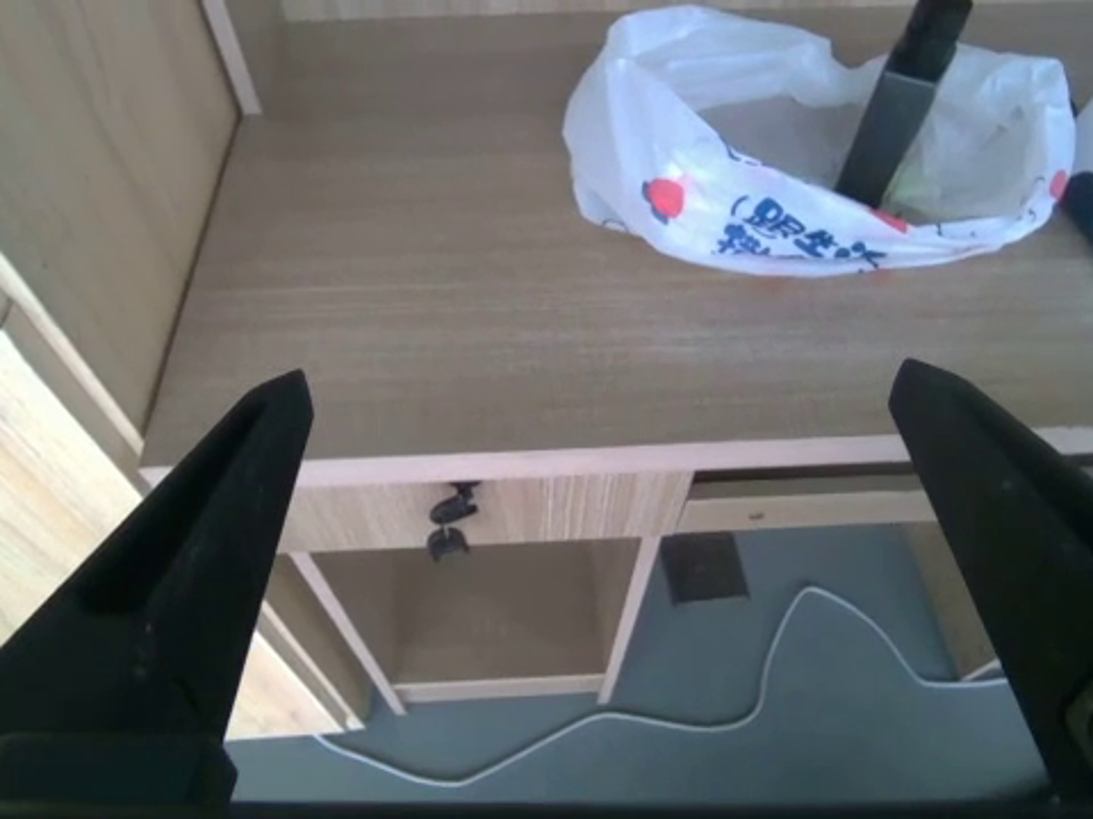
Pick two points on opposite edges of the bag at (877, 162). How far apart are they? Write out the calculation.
Physical size ≈ 30.3 cm
Opposite edges: (568, 117), (1061, 189)
Size in pixels = √((1061 - 568)² + (189 - 117)²) = 498 px
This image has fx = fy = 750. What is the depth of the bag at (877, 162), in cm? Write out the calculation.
Distance from the camera = focal length × physical size / size in pixels = 750 × 30.3 / 498 = 45.6 cm
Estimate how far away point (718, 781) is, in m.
0.965
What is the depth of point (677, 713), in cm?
101.0
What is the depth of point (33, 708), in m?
0.074
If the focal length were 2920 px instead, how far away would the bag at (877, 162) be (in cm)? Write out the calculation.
Distance from the camera = focal length × physical size / size in pixels = 2920 × 30.3 / 498 = 177.7 cm
